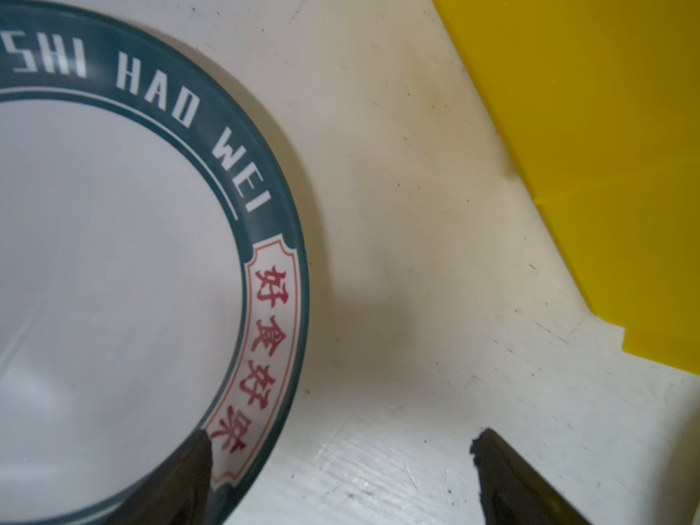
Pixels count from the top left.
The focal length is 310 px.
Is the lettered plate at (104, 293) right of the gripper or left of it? Left.
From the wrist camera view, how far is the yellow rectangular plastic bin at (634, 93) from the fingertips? 11.8 cm.
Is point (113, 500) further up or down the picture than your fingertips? Down.
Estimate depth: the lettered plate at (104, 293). 11.5 cm.
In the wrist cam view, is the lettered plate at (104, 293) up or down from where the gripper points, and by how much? 2.8 cm up.
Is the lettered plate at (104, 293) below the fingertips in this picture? No.
